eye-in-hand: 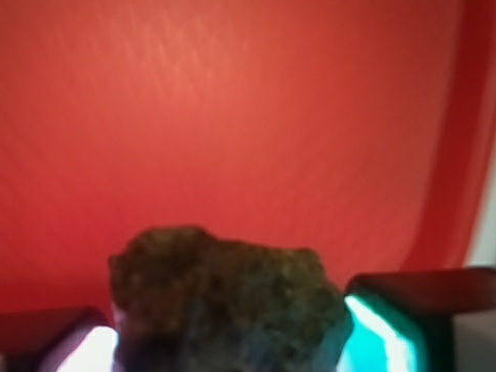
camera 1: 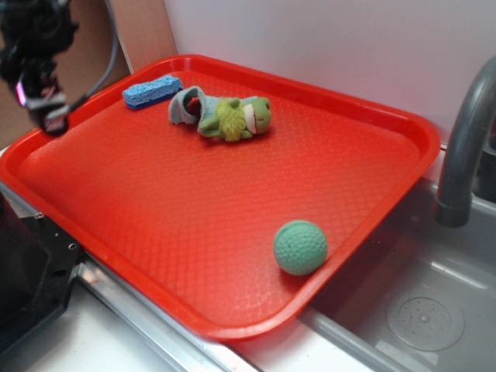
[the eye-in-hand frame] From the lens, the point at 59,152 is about 123 mm away.
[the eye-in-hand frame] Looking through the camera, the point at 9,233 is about 123 mm away.
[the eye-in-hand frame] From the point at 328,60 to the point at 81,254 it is 124 mm.
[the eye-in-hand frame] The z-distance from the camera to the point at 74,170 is 125 mm.
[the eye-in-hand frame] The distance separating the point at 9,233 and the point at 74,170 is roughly 36 mm.
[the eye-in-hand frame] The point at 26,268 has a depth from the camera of 125 mm.
